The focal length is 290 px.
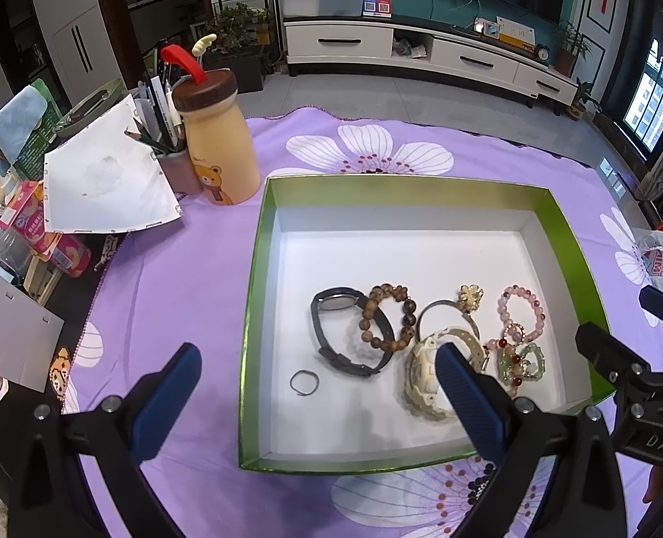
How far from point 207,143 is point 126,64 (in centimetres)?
244.9

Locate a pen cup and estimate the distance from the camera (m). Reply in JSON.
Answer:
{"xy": [173, 163], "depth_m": 0.261}

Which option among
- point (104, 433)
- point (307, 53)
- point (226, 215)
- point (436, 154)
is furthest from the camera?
point (307, 53)

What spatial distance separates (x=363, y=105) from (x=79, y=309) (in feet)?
4.632

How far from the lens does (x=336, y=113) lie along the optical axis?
3.947 ft

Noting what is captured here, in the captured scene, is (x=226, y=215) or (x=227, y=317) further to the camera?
(x=226, y=215)

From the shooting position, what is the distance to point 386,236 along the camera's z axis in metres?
0.273

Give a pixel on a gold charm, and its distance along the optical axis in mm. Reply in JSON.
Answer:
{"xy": [470, 295], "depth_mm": 229}

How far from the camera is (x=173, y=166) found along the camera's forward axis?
0.264 metres

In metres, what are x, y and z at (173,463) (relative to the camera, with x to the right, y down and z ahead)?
(-0.124, 0.159, 0.164)

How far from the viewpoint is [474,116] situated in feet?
4.135

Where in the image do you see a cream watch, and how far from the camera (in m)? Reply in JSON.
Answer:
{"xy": [420, 377], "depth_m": 0.174}

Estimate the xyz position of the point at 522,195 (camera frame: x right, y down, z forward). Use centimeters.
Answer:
(19.1, -7.1, 23.1)

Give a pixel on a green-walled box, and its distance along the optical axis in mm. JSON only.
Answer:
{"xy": [255, 265], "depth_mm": 177}

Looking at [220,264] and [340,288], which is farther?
[220,264]

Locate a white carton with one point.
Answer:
(15, 326)

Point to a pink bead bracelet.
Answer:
(522, 307)

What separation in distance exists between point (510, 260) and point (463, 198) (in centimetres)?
9.2

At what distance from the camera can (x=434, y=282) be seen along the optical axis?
25.0 cm

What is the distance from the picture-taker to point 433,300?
0.791 ft

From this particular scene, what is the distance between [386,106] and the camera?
125.3cm

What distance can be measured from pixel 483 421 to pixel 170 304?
25.9 cm

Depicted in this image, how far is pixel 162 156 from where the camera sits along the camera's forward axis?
0.256 metres
